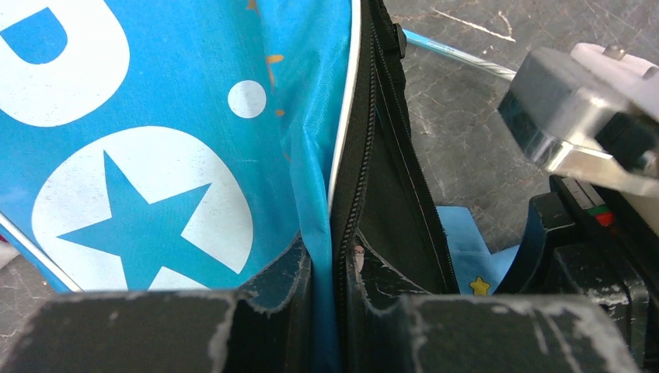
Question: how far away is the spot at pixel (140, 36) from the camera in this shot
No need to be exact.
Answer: I'd estimate 18 cm.

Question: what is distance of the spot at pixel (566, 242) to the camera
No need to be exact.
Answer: That's 12 cm.

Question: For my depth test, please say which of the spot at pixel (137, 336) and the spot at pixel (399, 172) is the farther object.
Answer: The spot at pixel (399, 172), it's more distant.

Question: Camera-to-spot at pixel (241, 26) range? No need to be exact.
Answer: That's 18 cm.

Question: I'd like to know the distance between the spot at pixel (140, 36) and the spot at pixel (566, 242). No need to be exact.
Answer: 22 cm or so.

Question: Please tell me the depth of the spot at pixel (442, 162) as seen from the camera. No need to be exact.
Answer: It's 23 cm away.

